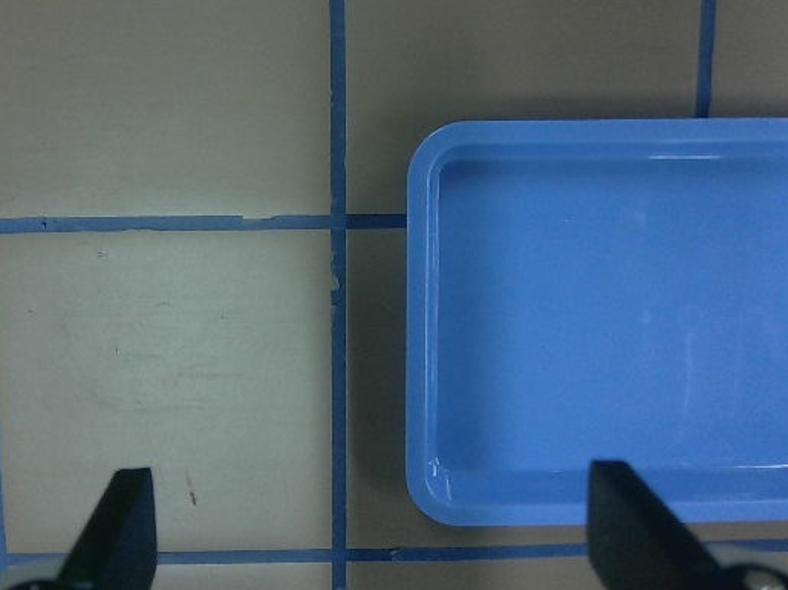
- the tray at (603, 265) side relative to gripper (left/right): right
